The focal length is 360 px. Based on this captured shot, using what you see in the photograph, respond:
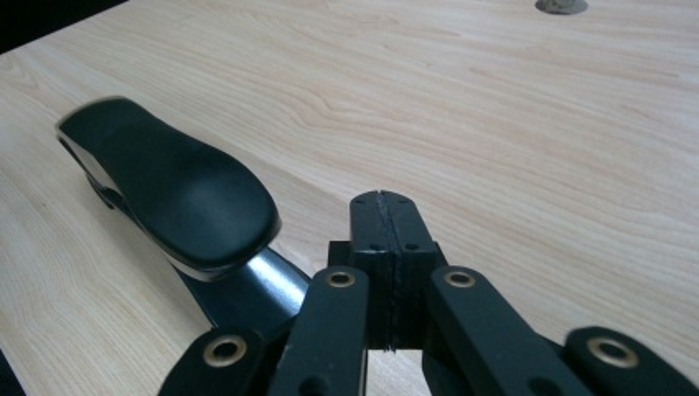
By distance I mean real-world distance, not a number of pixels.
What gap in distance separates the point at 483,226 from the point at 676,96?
191 millimetres

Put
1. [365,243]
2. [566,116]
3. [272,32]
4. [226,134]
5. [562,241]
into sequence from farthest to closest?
1. [272,32]
2. [226,134]
3. [566,116]
4. [562,241]
5. [365,243]

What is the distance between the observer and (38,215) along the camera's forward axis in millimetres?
249

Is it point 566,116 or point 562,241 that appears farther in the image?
point 566,116

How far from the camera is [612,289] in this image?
0.563 ft

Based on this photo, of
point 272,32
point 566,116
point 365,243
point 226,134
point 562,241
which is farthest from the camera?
point 272,32

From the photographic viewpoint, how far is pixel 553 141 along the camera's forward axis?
0.790 ft

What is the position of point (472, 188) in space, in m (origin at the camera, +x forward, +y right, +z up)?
(0.221, 0.077, 0.006)

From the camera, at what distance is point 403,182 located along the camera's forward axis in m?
0.232

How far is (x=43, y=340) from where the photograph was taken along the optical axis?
187 mm

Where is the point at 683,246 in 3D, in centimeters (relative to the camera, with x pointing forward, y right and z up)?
(18.2, 17.1, -2.4)

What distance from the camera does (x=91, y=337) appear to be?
0.185 metres

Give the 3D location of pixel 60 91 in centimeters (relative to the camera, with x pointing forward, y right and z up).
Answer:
(36.6, -29.7, 11.1)

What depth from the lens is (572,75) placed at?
0.287m

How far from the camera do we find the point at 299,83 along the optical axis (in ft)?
1.059

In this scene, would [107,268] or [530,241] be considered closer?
[530,241]

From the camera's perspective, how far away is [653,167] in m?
0.217

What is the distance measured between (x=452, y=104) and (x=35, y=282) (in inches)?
11.90

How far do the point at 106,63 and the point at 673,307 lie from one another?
520 millimetres

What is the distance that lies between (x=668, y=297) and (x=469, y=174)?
0.115 m

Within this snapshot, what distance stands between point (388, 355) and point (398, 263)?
107mm

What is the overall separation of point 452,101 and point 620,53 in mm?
156

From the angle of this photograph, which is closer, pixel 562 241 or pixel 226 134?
pixel 562 241
